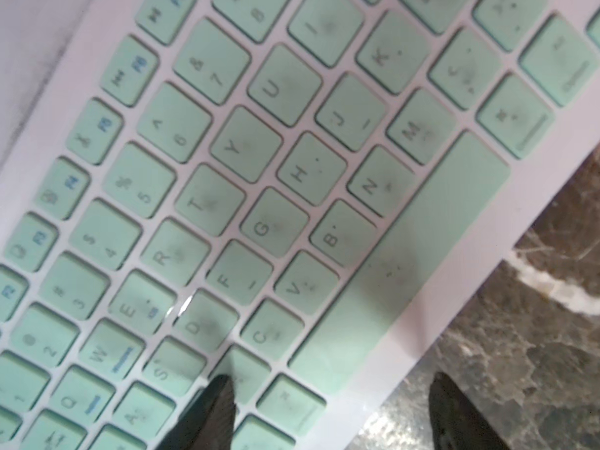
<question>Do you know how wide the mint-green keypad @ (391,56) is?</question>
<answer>~1.5 cm</answer>
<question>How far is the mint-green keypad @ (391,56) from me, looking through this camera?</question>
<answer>~8.7 cm</answer>
